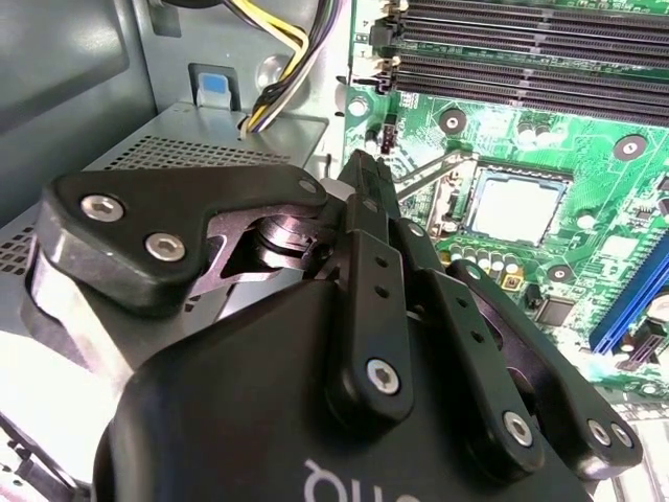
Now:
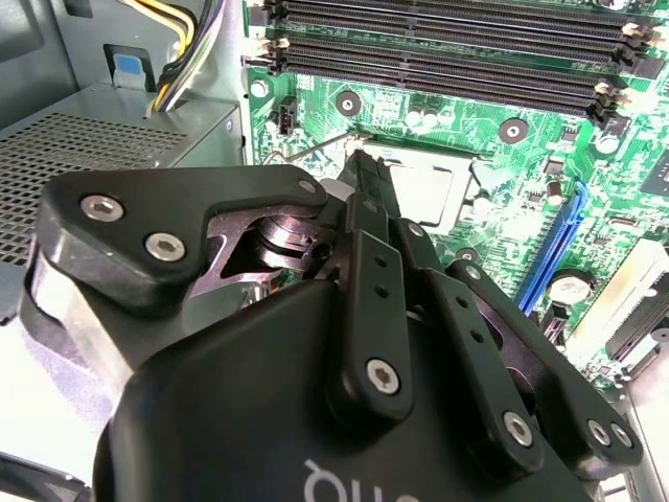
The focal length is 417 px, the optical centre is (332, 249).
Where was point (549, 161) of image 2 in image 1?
[665, 178]
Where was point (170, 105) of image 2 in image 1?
[264, 125]
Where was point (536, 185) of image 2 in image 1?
[647, 202]
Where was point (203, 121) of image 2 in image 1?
[300, 142]
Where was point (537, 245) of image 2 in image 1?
[639, 261]
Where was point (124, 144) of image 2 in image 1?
hidden
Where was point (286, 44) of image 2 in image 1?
[397, 62]
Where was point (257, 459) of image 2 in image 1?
on the gripper
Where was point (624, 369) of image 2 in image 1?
out of view
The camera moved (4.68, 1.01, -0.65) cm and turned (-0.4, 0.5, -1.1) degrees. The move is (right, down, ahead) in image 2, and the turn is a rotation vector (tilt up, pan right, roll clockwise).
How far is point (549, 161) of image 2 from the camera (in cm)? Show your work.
Match in image 1: (665, 178)
Lens distortion: small
Without the rotation = (665, 178) rotated by (0.4, -0.5, 1.1) degrees = (661, 182)
Parallax in x = 661 - 549 = 112 px
Pixels from centre = 661 - 332 = 329 px
Depth = (focal length × move right - pixels from centre × move ahead) / parallax = (417 × 4.68 - 329 × (-0.65)) / 112 = (1951.56 - (-213.85)) / 112 = 2165.41 / 112 = 19.3 cm
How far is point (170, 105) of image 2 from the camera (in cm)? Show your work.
Match in image 1: (264, 125)
Lens distortion: small
Without the rotation = (264, 125) rotated by (0.4, -0.5, 1.1) degrees = (263, 120)
Parallax in x = 263 - 170 = 93 px
Pixels from centre = 263 - 332 = -69 px
Depth = (focal length × move right - pixels from centre × move ahead) / parallax = (417 × 4.68 - (-69) × (-0.65)) / 93 = (1951.56 - 44.85) / 93 = 1906.71 / 93 = 20.5 cm
